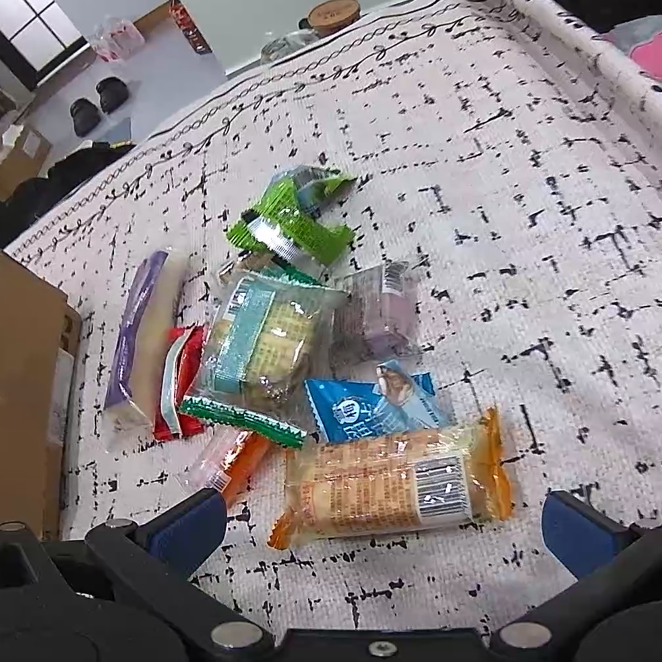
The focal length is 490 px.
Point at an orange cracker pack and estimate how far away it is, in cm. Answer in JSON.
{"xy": [395, 478], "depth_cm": 18.2}
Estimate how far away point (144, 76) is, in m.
1.498
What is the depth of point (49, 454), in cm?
26.5
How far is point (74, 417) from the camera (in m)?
0.298
